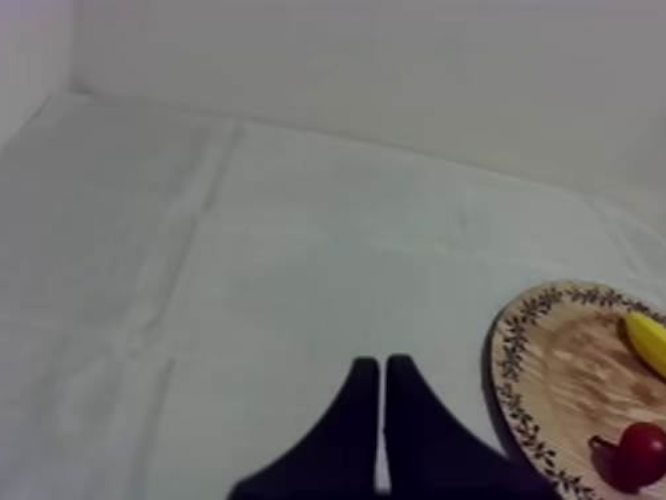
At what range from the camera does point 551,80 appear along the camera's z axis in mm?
630

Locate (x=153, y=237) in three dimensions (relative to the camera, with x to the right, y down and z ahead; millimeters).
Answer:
(-159, -11, 436)

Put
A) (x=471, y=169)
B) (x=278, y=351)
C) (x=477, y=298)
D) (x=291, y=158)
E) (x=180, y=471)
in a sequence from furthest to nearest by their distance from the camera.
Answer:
(x=471, y=169) → (x=291, y=158) → (x=477, y=298) → (x=278, y=351) → (x=180, y=471)

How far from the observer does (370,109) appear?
65.9 cm

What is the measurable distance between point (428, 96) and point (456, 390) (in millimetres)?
418

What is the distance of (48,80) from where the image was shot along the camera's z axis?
577 mm

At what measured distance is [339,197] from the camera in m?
0.552

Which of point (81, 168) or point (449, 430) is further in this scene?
point (81, 168)

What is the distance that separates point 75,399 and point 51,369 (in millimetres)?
31

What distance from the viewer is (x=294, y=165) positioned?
1.941 feet

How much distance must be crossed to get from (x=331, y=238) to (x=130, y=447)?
28.0cm

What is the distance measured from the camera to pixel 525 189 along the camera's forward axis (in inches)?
26.51

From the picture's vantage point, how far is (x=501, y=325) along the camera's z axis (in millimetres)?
420

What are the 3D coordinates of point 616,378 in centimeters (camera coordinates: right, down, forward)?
(25.4, 11.7, 40.4)

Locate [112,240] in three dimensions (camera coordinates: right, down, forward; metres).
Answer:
(-0.194, -0.009, 0.421)

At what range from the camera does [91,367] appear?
12.26 inches

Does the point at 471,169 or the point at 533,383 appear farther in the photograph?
the point at 471,169

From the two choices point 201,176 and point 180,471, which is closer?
point 180,471

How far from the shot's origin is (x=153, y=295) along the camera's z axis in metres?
0.380

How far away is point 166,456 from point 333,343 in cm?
15.4

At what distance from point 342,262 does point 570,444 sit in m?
0.251

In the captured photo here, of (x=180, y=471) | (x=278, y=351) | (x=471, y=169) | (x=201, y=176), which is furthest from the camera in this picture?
(x=471, y=169)

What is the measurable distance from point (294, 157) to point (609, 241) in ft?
1.392
